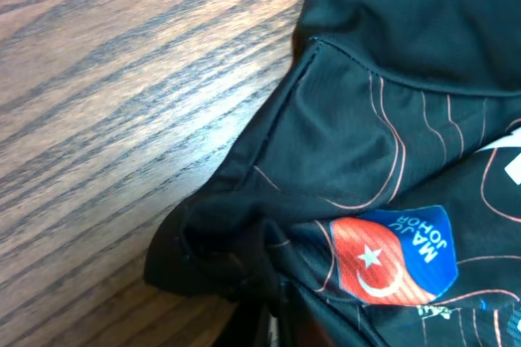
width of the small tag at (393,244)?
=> 3.5 cm
